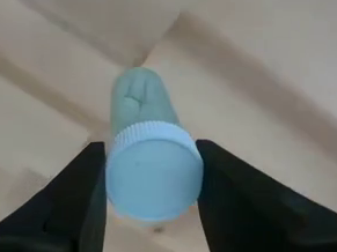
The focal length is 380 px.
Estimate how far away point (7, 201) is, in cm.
24.2
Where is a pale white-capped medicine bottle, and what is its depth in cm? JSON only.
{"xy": [147, 156], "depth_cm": 9.2}
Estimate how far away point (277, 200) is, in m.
0.07
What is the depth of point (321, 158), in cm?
21.6
